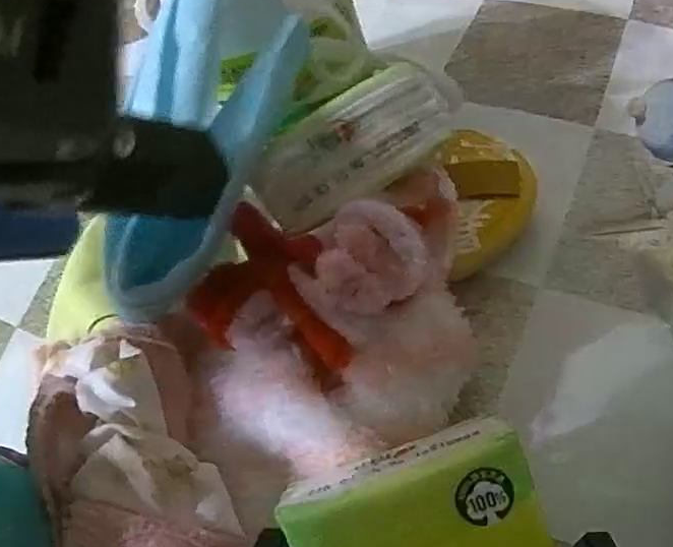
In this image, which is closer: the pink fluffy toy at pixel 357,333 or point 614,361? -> The pink fluffy toy at pixel 357,333.
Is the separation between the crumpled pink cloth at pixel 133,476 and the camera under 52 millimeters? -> No.
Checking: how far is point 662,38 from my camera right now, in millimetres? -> About 210 millimeters.
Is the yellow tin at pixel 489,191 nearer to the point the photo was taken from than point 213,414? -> No.
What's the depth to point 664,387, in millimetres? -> About 145 millimeters.
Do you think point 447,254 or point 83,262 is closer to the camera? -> Point 447,254.
